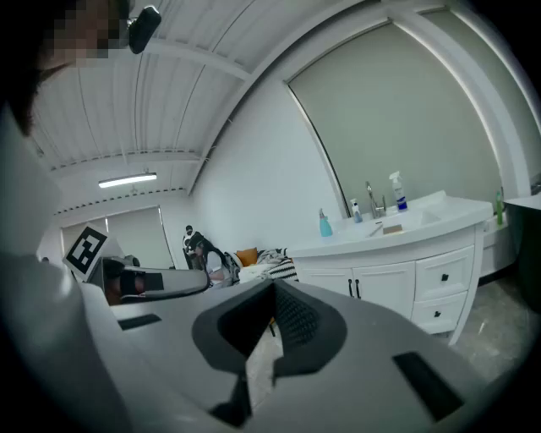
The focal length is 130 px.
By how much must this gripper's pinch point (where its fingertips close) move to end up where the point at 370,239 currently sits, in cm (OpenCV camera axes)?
(40.4, 4.5, 32.9)

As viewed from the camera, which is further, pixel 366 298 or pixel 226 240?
pixel 226 240

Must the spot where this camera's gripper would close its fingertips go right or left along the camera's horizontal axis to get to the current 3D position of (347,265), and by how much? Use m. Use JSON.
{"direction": "right", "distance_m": 0.375}

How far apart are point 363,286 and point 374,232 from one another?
36.2 centimetres

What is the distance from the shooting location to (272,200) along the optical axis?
1438mm

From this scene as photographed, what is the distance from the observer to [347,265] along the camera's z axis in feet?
1.790

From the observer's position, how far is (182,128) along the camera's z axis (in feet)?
5.267

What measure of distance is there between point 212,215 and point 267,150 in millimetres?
2021

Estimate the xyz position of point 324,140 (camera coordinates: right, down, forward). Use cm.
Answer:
(51.0, -73.1, 109.5)

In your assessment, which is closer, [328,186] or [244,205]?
[328,186]

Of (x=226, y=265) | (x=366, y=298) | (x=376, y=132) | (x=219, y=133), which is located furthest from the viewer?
(x=219, y=133)

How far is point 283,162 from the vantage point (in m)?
1.245

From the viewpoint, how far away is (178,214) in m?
3.368

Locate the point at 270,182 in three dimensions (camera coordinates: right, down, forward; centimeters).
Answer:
(-1.2, -37.5, 141.1)

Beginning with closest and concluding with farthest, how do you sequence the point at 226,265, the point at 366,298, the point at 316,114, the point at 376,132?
the point at 366,298
the point at 376,132
the point at 316,114
the point at 226,265

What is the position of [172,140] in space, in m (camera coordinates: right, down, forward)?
(-1.781, -1.332, 1.738)

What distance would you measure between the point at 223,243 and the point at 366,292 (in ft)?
8.451

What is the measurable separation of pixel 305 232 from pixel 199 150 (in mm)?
2672

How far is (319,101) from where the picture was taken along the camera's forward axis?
3.299ft

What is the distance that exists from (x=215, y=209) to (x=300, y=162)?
6.914 ft

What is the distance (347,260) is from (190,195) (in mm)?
4448

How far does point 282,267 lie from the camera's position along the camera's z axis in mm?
1136

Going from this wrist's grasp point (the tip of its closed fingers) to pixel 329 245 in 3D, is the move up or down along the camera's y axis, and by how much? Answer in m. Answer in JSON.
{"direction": "down", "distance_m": 0.090}

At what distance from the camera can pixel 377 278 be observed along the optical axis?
17.82 inches

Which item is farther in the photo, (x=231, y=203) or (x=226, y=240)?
(x=226, y=240)

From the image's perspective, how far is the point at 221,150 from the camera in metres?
2.051

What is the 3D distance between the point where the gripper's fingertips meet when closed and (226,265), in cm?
157.2
